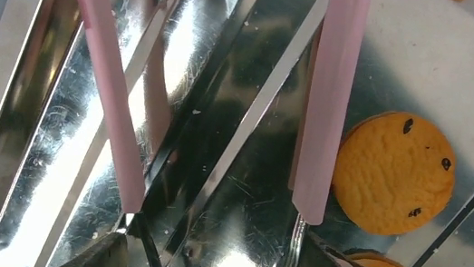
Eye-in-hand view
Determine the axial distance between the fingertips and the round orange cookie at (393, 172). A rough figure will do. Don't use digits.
one centimetre
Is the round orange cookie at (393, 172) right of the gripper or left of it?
right
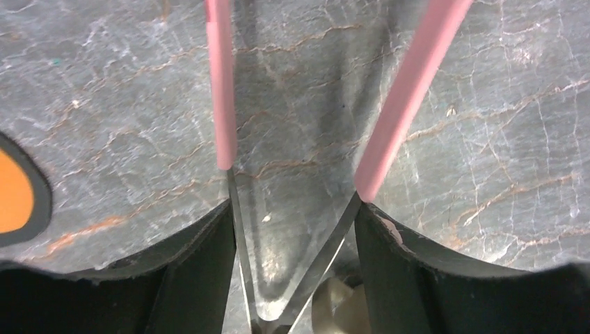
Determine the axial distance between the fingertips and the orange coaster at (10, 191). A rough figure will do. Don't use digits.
one centimetre
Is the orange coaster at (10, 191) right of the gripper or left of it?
left
